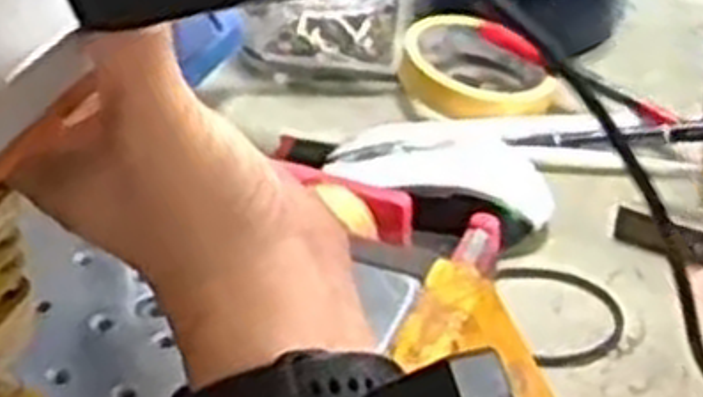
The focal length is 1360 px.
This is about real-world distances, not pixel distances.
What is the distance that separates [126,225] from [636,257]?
36.9 cm

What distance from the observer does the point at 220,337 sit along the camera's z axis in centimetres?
36.9

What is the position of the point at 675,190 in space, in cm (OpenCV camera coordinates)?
(17.5, -0.4, 72.2)

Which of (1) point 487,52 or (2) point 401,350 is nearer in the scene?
(2) point 401,350

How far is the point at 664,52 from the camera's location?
2.846 feet

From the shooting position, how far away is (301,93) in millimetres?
802

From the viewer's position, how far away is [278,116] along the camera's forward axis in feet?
2.586

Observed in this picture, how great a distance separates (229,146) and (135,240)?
1.49 inches

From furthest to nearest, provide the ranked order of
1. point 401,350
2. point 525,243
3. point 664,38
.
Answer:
point 664,38
point 525,243
point 401,350

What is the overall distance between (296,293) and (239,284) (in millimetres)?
16

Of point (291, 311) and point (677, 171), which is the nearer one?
point (291, 311)

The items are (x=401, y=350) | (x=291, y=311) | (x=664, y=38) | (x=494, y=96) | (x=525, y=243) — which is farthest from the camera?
(x=664, y=38)

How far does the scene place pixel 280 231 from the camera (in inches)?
14.98

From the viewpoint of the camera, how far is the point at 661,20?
2.911ft

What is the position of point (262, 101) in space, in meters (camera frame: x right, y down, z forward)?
(-0.051, -0.057, 0.804)

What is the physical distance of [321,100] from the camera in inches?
31.12

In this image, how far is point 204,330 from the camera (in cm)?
37.2

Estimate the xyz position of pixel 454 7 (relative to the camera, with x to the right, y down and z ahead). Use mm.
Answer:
(65, -120, 855)

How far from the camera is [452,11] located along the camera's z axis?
2.749 feet

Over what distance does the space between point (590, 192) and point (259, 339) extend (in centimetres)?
38.9

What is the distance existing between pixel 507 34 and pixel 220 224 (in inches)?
18.99

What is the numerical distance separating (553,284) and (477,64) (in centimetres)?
20.4

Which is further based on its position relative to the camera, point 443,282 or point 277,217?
point 443,282
